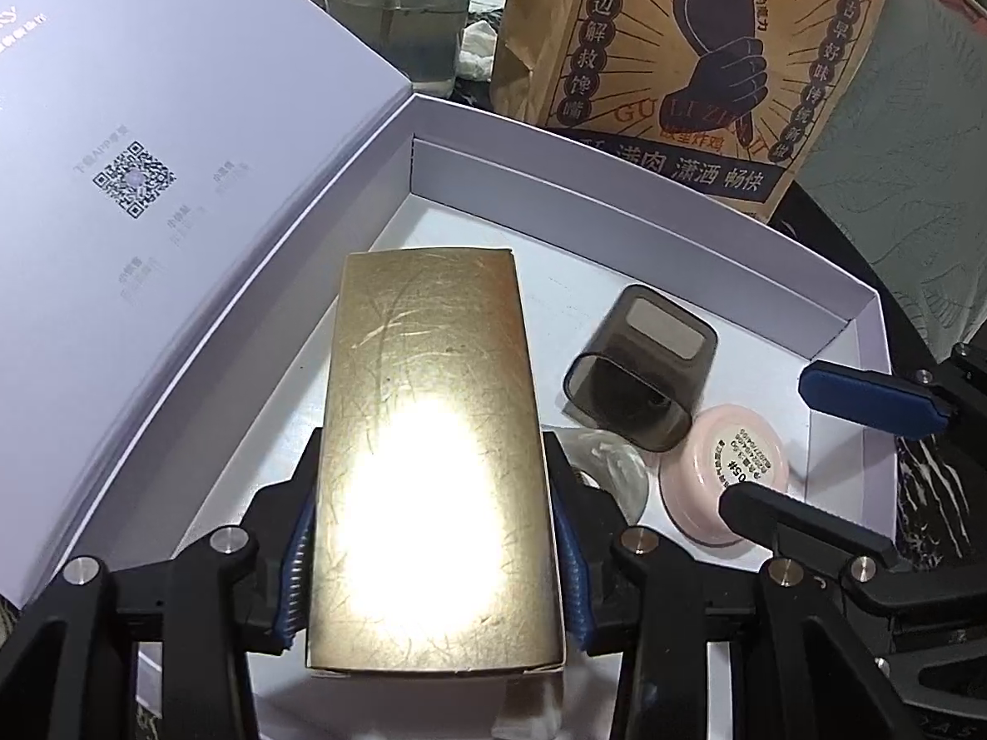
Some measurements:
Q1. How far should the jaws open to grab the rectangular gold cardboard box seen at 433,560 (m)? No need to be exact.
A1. 0.04 m

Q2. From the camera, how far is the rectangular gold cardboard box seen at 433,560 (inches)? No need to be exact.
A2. 3 in

